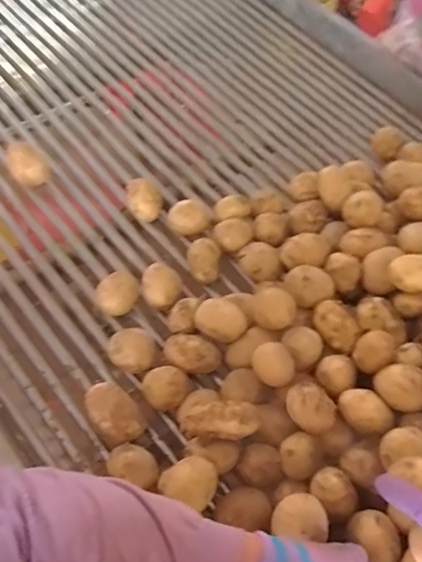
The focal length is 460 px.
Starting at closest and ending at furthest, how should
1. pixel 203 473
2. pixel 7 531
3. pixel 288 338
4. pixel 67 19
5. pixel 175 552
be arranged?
1. pixel 7 531
2. pixel 175 552
3. pixel 203 473
4. pixel 288 338
5. pixel 67 19

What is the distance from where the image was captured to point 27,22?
1232 mm

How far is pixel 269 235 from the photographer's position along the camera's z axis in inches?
28.77

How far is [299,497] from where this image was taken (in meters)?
0.460

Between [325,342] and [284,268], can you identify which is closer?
[325,342]

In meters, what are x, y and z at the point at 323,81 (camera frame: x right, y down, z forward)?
(0.274, -0.472, 1.164)

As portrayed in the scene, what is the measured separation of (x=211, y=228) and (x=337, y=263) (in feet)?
0.719

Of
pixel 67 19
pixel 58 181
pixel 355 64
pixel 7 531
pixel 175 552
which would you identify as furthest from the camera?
pixel 67 19

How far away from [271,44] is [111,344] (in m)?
0.955

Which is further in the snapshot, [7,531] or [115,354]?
[115,354]

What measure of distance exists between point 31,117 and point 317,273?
0.790 m

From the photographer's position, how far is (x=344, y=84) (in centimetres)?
114.0

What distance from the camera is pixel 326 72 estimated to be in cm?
115.5

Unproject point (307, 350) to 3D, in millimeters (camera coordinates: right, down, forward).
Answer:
(124, 90, 580)

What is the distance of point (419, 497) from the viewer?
38.0 centimetres

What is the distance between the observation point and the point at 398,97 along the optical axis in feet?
3.559

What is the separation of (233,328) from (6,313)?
36.3 centimetres

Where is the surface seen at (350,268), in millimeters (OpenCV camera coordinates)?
(197, -15, 646)

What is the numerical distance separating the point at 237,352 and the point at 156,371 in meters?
0.113

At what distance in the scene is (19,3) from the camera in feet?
4.076

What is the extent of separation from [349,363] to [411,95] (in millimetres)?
763

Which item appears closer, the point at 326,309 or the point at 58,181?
the point at 326,309

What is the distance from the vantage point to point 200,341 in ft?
1.998
